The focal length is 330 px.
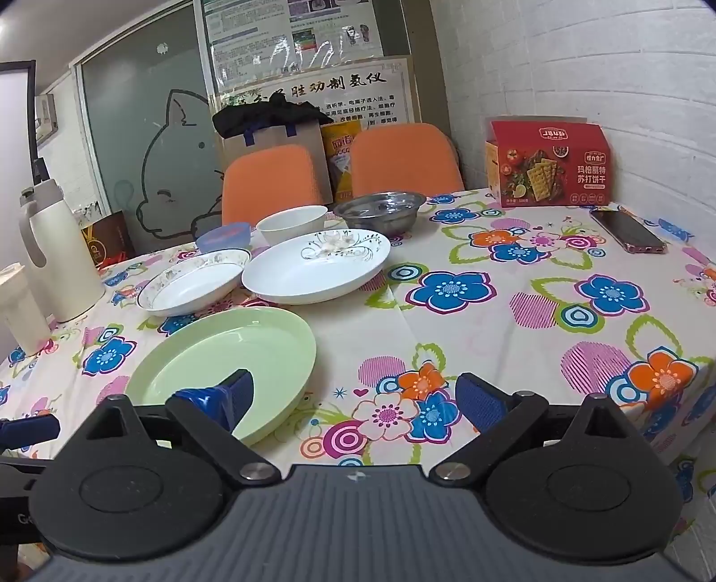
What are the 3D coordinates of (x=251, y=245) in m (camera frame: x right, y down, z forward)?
(-0.189, -0.083, 0.567)

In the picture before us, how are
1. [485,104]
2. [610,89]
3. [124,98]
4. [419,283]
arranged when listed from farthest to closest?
[124,98]
[485,104]
[610,89]
[419,283]

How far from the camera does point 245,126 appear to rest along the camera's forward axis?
46.65 inches

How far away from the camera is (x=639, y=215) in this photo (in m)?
0.416

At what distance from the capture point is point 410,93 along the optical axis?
130.7 cm

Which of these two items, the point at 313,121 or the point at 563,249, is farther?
the point at 313,121

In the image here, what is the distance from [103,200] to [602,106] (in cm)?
221.5

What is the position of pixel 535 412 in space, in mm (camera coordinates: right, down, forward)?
(46, 32, 75)

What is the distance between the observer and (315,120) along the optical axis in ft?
3.974

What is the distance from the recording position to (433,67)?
123.8cm

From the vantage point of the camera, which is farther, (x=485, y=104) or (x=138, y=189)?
(x=138, y=189)

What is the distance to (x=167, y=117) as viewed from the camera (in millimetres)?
1311

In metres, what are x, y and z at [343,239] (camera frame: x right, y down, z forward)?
(-0.021, -0.072, 0.451)

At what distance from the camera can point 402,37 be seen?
116.5 centimetres

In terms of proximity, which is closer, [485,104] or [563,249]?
[563,249]

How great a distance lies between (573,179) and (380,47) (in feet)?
3.843

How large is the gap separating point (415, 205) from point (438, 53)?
1.243 m

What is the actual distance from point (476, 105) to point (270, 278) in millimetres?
1047

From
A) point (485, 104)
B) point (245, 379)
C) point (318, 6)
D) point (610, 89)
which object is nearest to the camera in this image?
point (245, 379)

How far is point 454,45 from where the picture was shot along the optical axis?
1009 mm

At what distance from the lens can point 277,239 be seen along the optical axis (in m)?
0.469

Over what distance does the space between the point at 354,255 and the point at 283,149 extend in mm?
756

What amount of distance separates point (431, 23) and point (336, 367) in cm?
158.2
